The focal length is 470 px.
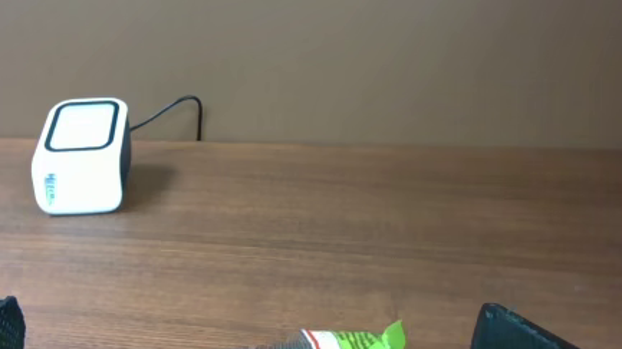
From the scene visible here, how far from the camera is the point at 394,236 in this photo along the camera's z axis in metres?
0.450

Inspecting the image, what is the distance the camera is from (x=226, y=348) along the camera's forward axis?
0.323 meters

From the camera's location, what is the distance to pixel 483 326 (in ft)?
0.320

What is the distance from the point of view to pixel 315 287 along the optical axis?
1.251 feet

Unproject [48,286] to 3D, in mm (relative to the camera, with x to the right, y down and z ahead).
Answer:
(-217, 93, 363)

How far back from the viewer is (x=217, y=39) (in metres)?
0.566

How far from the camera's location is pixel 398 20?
0.559 metres

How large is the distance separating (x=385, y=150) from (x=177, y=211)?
285mm

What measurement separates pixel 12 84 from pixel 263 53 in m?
0.355

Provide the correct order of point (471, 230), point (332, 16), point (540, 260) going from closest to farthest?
point (540, 260) < point (471, 230) < point (332, 16)

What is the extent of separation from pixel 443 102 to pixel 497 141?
3.66 inches

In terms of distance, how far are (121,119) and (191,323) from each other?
0.824ft

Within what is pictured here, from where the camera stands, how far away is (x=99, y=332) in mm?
325

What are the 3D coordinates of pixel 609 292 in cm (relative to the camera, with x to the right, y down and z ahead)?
(23.0, 9.1, 39.8)

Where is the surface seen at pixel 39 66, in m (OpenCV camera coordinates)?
(-0.366, -0.145, 0.579)

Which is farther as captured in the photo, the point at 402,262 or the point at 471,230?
the point at 471,230

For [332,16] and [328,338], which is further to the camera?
[332,16]

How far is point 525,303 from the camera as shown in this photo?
38.0cm

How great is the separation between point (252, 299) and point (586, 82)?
48.9cm

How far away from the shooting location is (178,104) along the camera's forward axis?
61.0 centimetres

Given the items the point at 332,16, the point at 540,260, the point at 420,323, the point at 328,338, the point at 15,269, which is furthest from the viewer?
the point at 332,16

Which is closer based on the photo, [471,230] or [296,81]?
[471,230]

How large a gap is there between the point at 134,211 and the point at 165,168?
0.324 ft
